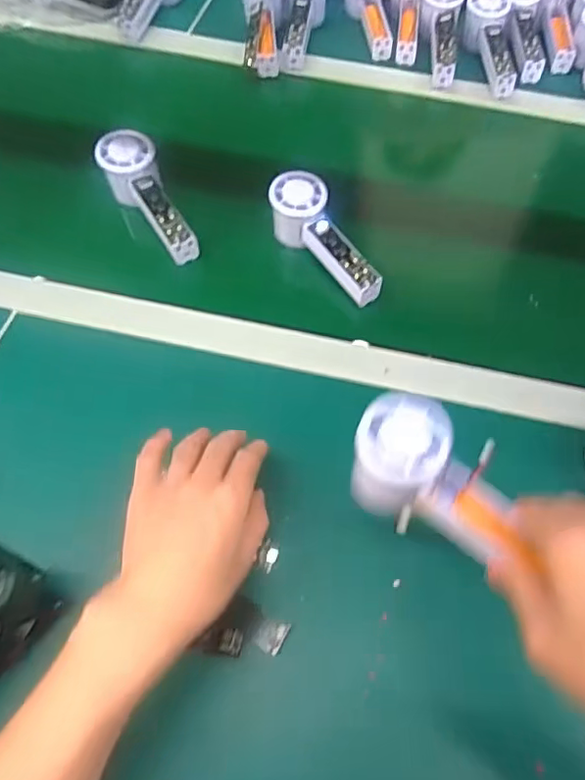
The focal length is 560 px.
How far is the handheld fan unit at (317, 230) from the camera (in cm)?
56.3
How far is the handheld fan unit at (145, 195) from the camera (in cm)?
59.4
